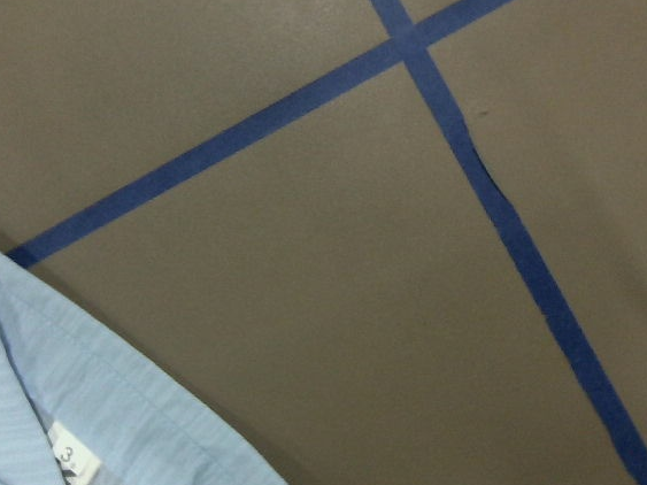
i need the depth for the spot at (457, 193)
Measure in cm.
I'd say 19.6 cm.

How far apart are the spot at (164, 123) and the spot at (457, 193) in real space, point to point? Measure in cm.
approx 11.8 cm

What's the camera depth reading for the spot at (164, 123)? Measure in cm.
Approximately 21.4 cm.

